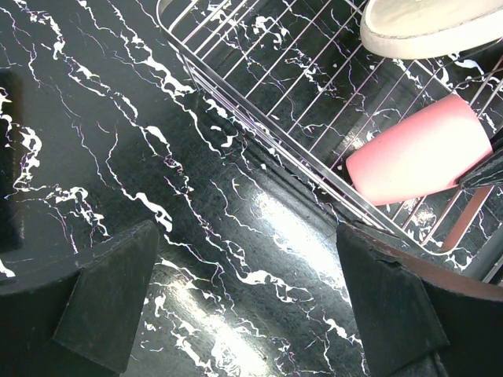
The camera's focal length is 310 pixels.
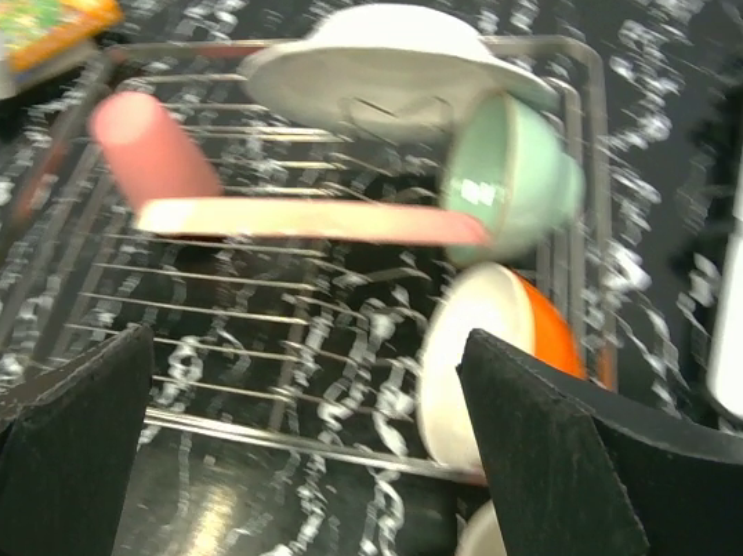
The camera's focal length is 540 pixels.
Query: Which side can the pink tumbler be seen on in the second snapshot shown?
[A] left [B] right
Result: A
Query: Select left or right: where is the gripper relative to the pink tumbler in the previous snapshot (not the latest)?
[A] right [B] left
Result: B
